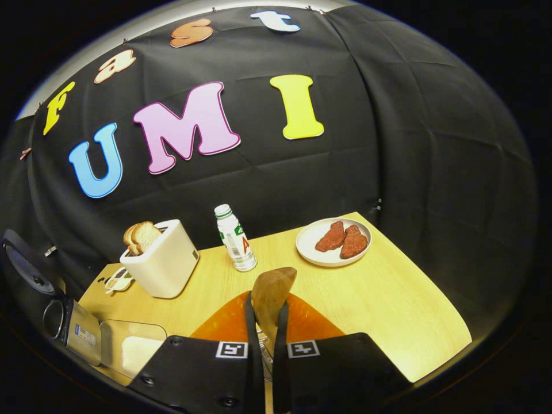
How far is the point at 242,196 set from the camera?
67.7 cm

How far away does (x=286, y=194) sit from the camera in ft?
2.321

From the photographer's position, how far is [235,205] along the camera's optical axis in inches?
26.90

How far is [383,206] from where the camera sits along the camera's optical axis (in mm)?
792

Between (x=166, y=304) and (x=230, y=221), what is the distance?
32.0 cm

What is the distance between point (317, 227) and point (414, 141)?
0.580 m

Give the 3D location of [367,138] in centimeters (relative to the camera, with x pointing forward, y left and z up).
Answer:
(68.9, -40.1, 33.9)

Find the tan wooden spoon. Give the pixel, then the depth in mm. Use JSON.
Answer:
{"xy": [272, 293], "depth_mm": 117}

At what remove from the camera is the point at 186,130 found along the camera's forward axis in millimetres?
553

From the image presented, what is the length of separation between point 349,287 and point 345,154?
582 mm

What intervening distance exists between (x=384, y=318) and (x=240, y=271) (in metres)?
0.374

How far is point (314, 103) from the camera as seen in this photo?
1.971 ft

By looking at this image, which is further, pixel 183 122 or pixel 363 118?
pixel 363 118

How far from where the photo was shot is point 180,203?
0.635m

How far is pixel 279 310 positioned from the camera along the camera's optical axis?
0.109 m

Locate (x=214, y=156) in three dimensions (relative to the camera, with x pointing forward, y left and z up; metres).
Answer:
(0.607, 0.215, 0.202)

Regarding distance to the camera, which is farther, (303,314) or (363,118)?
(363,118)

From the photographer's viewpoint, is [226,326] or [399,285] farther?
[399,285]
